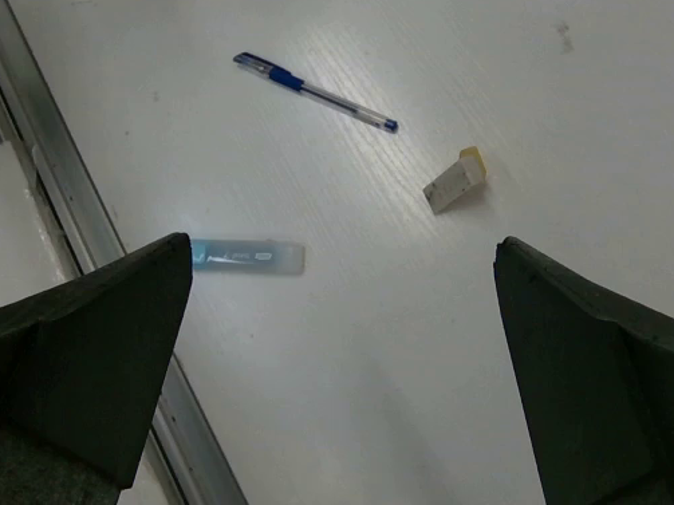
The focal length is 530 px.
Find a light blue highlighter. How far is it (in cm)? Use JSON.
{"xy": [247, 253], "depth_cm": 40.1}
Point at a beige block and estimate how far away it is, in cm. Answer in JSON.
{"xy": [457, 181], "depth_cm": 35.4}
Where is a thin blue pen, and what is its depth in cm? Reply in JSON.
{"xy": [315, 95], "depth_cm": 42.6}
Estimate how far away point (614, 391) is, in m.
0.08
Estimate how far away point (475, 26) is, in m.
0.41
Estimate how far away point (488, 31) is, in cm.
41.2
